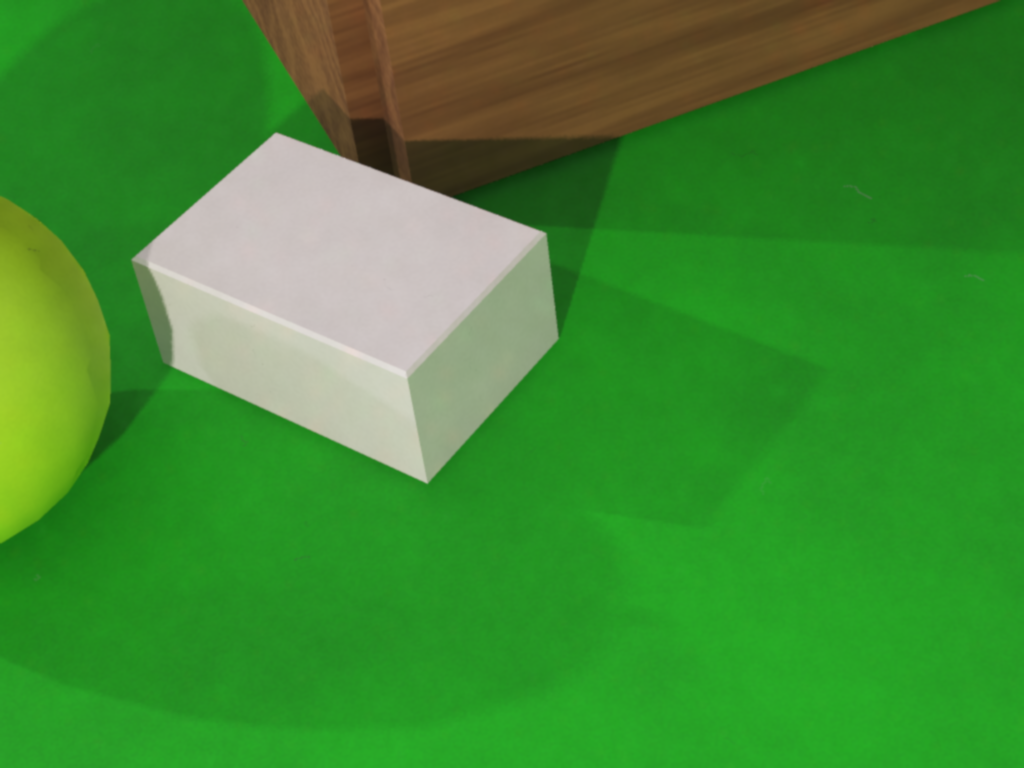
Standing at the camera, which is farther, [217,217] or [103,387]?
[217,217]

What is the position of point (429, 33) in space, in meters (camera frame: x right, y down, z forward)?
(-0.017, -0.074, 0.422)

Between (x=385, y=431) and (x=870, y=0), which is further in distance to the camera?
(x=870, y=0)

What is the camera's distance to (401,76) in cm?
42.6

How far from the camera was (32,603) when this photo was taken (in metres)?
0.38

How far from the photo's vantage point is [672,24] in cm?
44.8

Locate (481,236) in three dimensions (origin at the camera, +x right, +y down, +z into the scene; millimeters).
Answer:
(-6, -30, 399)

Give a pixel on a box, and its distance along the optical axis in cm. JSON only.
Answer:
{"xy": [351, 302], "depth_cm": 38.9}

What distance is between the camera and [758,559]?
0.37m

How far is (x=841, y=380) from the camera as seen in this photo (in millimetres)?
404

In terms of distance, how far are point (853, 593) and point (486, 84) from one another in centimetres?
14.4

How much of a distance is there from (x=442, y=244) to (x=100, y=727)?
4.53 inches

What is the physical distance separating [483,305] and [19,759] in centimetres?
12.1

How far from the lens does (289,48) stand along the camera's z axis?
0.48 meters

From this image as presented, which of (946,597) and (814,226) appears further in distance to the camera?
(814,226)

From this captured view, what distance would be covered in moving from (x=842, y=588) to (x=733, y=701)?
32 millimetres

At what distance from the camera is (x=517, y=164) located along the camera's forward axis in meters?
0.46

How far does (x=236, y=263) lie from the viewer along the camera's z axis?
401 millimetres
